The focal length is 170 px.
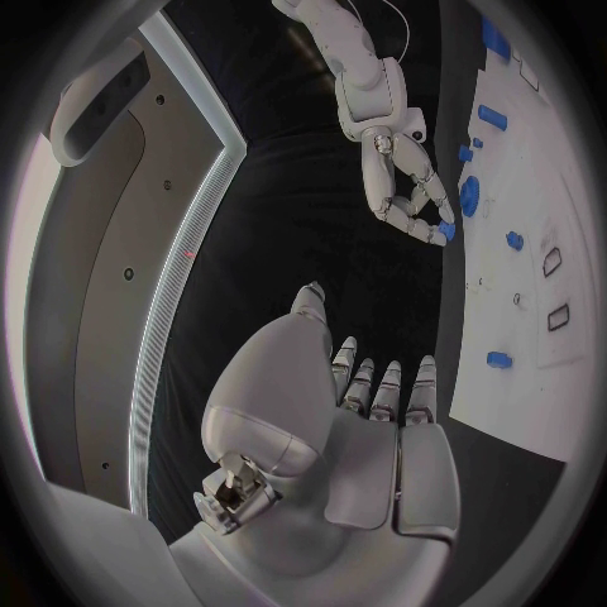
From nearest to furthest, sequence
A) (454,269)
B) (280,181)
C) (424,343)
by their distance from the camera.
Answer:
(454,269) < (424,343) < (280,181)

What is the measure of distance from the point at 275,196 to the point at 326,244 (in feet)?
1.581

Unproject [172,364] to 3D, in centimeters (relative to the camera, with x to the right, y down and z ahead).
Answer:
(-99.1, 36.0, 100.3)

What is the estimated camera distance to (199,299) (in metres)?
1.030

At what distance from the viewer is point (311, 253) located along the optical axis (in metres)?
0.765

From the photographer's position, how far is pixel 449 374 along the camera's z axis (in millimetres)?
223

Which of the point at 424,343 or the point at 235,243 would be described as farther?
the point at 235,243

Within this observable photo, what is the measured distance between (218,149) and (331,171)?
1.072 m

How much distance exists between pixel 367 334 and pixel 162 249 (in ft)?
4.716

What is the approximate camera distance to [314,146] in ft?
3.167

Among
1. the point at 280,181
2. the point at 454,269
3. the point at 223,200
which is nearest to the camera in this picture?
the point at 454,269

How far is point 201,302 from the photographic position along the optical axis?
39.63 inches

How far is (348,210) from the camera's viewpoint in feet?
2.446

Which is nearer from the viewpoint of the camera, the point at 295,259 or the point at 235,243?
the point at 295,259

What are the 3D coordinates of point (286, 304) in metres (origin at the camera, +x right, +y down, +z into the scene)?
(-0.091, 0.001, 0.752)

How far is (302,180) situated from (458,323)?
0.961 m

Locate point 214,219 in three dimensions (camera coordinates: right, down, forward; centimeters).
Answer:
(-75.6, -55.2, 121.6)

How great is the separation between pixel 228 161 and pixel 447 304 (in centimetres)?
170.8

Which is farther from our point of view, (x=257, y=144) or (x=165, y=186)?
(x=257, y=144)

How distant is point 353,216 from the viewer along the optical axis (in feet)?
2.388

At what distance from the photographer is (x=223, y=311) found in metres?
0.899

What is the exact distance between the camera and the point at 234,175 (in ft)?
4.250

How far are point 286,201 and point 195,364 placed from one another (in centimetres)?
95.6
